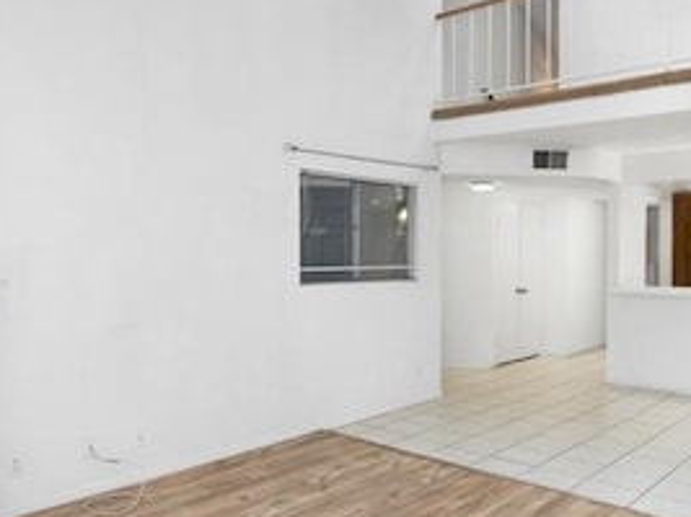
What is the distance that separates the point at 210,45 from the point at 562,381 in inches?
194

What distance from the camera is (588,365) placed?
8054 millimetres

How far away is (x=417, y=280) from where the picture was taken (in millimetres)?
5983

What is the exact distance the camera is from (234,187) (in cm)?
445

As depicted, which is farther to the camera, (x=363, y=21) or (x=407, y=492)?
(x=363, y=21)

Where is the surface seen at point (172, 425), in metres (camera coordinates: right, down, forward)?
(-1.06, 1.02, 4.10)

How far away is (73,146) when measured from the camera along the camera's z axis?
3.64 metres

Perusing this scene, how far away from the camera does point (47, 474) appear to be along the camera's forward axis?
354cm

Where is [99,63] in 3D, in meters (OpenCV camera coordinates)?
(-1.35, -1.07, 3.74)

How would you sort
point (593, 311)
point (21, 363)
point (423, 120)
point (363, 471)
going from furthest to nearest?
point (593, 311)
point (423, 120)
point (363, 471)
point (21, 363)

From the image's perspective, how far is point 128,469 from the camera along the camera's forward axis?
3.87 m

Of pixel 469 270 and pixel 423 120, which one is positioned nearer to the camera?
pixel 423 120

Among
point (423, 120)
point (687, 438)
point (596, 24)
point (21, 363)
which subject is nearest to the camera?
point (21, 363)

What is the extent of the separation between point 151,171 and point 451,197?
434 cm

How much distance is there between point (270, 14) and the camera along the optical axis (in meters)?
4.69

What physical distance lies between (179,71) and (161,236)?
1011 mm

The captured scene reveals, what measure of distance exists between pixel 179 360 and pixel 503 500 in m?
2.05

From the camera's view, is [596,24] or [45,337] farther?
[596,24]

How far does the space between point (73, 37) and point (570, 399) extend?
501cm

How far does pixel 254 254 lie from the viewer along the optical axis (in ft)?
15.1

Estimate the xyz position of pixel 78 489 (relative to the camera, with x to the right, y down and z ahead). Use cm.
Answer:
(-145, 126, 365)

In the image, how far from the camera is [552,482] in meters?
3.95

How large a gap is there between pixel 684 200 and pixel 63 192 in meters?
8.07
